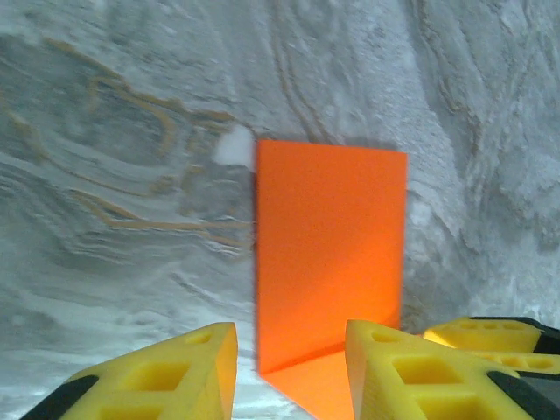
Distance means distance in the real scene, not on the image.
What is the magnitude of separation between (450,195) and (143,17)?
211 millimetres

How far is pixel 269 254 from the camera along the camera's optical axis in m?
0.149

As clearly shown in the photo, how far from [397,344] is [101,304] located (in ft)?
0.299

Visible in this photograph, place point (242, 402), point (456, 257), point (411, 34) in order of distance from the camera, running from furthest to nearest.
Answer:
point (456, 257), point (411, 34), point (242, 402)

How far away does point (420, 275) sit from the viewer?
221 millimetres

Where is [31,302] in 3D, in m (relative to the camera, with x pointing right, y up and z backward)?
(-0.074, -0.027, -0.099)

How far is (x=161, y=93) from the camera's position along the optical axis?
0.385 ft

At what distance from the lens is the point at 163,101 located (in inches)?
4.64

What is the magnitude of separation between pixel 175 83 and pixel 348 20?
0.099 m

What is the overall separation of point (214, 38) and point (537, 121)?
1.109 ft

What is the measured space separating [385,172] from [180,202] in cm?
11.8

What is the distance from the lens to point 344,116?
171 mm

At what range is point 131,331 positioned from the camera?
0.116 m

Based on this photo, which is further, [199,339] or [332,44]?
[332,44]

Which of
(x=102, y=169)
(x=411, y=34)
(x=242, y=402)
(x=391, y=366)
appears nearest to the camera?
(x=391, y=366)

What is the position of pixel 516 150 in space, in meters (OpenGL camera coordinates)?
(0.207, 0.054, -0.302)

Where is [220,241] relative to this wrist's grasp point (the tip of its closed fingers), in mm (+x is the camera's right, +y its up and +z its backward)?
(-26, 23, -41)

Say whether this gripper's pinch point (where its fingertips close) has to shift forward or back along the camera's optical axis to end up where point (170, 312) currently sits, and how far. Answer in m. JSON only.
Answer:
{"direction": "forward", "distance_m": 0.031}

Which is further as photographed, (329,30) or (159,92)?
(329,30)

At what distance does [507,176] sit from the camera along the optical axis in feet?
0.964

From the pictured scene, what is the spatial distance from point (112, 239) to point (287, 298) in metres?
0.079

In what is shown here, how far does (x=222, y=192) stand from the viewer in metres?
0.134

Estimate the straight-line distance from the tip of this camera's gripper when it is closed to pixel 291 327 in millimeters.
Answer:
69

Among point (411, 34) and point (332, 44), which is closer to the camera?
point (332, 44)

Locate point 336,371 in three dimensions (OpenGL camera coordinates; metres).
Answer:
(0.027, -0.084, -0.179)

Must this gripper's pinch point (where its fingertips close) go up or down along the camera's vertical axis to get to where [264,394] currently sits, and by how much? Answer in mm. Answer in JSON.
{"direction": "down", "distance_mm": 47}

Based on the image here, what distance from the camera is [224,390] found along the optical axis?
7.9 centimetres
